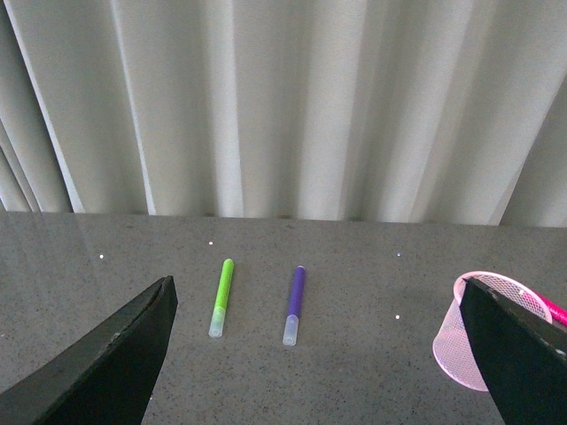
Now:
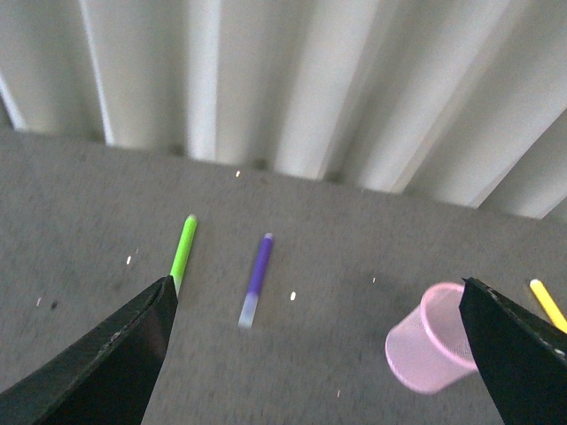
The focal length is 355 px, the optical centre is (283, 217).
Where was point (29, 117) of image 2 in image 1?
[86, 200]
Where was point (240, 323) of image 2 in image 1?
[285, 343]
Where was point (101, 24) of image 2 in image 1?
[144, 112]
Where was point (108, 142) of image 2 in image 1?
[150, 213]
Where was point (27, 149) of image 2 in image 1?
[84, 225]
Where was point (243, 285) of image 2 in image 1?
[283, 311]
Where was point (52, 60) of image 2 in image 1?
[105, 150]
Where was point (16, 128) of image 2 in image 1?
[76, 211]
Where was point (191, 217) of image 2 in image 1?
[228, 260]
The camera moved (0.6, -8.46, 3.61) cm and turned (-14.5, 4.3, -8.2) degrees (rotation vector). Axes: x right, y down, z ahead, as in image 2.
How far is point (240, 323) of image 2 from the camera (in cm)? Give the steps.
Same point in image 1: (285, 343)
Lens distortion: small
With the camera's turn undone = (285, 343) rotated by (14.5, -4.3, 8.2) degrees = (248, 246)
Shift in y = 246 - 323 = -77 px
Pixels from centre = 246 - 217 = 29 px
Depth = (focal length · move down - pixels from centre · move ahead) / shift = (355 · (-8.46) - 29 · 3.61) / (-77) = (-3003.3 - 104.69) / (-77) = -3107.99 / (-77) = 40.4 cm
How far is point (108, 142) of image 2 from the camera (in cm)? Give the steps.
Same point in image 1: (150, 213)
Lens distortion: small
With the camera's turn undone = (150, 213) rotated by (14.5, -4.3, 8.2) degrees = (121, 97)
Shift in y = 97 - 142 = -45 px
Pixels from centre = 97 - 217 = -120 px
Depth = (focal length · move down - pixels from centre · move ahead) / shift = (355 · (-8.46) - (-120) · 3.61) / (-45) = (-3003.3 - (-433.2)) / (-45) = -2570.1 / (-45) = 57.1 cm
